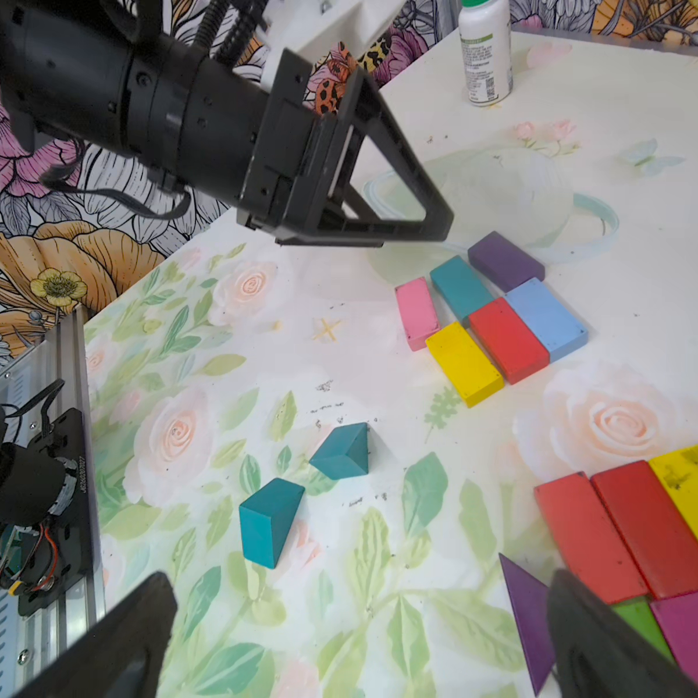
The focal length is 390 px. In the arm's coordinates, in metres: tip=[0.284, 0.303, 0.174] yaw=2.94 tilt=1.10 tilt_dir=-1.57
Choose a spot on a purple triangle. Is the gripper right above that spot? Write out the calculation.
Purple triangle: at (525, 587)
Spot straight below the gripper: (468, 625)
Error right in the picture ≈ 0.035 m
Error up in the picture ≈ 0.013 m
Picture right, in the arm's axes = (cos(yaw), sin(yaw)) = (cos(2.94), sin(2.94)) = (-0.980, 0.200)
Picture up, in the arm's axes = (-sin(yaw), cos(yaw)) = (-0.200, -0.980)
Move = error right · picture right + error up · picture up = 0.035 · (-0.980, 0.200) + 0.013 · (-0.200, -0.980) = (-0.037, -0.006) m
New position = tip + move = (0.284, 0.303) + (-0.037, -0.006) = (0.247, 0.297) m
Length of the move = √((-0.037)² + (-0.006)²) = 0.037 m
Lined up (within 0.02 m)? 0.037 ≥ 0.02, so no
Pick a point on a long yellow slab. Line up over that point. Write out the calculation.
Long yellow slab: at (470, 371)
Spot straight below the gripper: (468, 625)
Error right in the picture ≈ 0.026 m
Error up in the picture ≈ 0.144 m
Picture right, in the arm's axes = (cos(yaw), sin(yaw)) = (cos(2.94), sin(2.94)) = (-0.980, 0.200)
Picture up, in the arm's axes = (-sin(yaw), cos(yaw)) = (-0.200, -0.980)
Move = error right · picture right + error up · picture up = 0.026 · (-0.980, 0.200) + 0.144 · (-0.200, -0.980) = (-0.054, -0.136) m
New position = tip + move = (0.284, 0.303) + (-0.054, -0.136) = (0.230, 0.167) m
Length of the move = √((-0.054)² + (-0.136)²) = 0.146 m
Lined up to begin with (within 0.02 m)? 0.146 ≥ 0.02, so no
